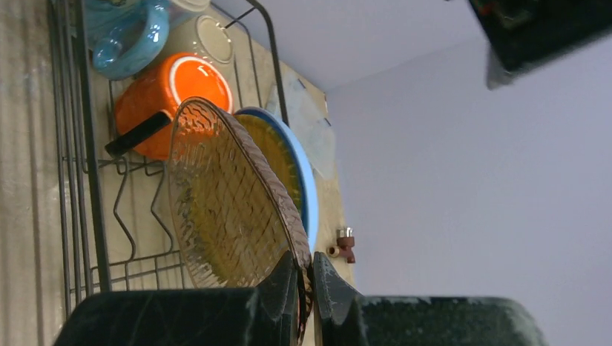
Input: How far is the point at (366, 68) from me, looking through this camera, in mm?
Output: Close to 814 mm.
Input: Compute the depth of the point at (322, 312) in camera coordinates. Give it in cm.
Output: I'd estimate 7.3 cm.
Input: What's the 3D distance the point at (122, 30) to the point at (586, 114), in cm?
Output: Straight line: 79.5 cm.
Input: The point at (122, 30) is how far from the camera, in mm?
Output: Looks like 284 mm.
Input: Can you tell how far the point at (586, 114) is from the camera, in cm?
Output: Its depth is about 62.3 cm.
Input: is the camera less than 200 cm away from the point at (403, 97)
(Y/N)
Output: Y.
